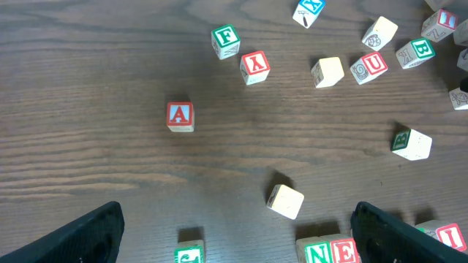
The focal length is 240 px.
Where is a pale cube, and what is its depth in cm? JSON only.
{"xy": [327, 71], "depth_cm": 31.6}
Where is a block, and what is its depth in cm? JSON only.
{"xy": [287, 198], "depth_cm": 27.3}
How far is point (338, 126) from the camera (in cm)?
33.2
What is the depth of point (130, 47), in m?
0.334
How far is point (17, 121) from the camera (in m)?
0.297
